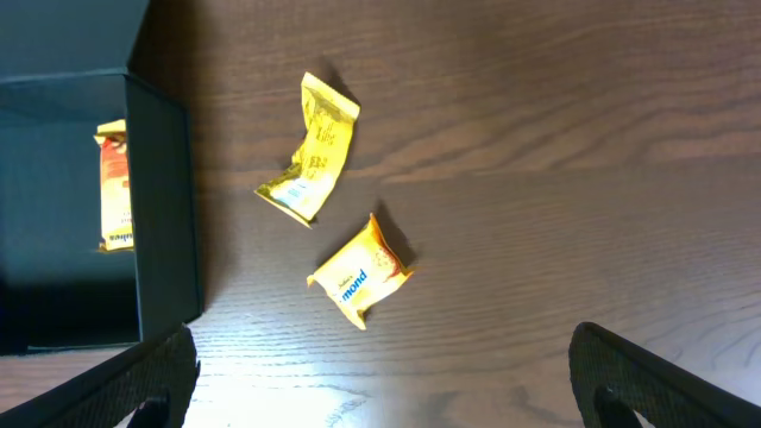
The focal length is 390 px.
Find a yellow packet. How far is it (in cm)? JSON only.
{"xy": [297, 192], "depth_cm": 29.5}
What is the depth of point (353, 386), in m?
0.325
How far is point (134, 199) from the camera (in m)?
0.254
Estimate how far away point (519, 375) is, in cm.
32.5
